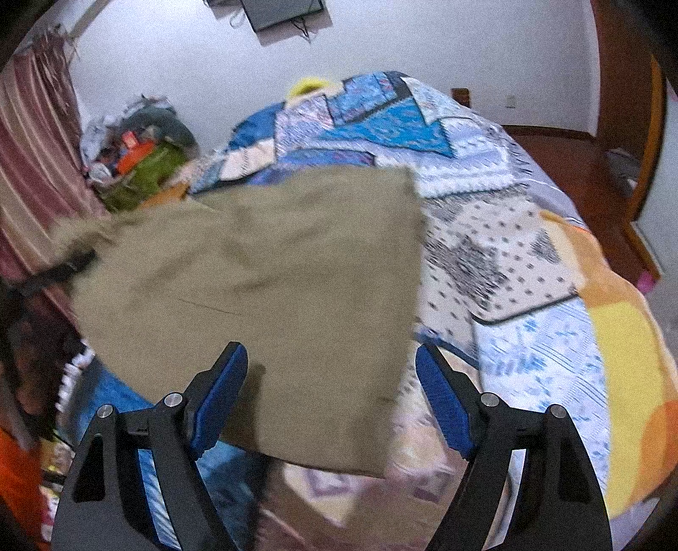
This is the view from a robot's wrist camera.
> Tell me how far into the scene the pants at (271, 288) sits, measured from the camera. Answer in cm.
17.0 cm
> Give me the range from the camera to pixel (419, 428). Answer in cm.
11.2 cm
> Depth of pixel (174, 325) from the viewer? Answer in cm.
15.3 cm
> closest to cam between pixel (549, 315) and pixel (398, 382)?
pixel (398, 382)
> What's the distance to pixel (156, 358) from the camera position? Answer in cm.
13.3 cm
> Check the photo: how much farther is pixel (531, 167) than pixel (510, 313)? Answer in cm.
12.5 cm
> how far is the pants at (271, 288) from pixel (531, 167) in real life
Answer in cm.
46.9 cm
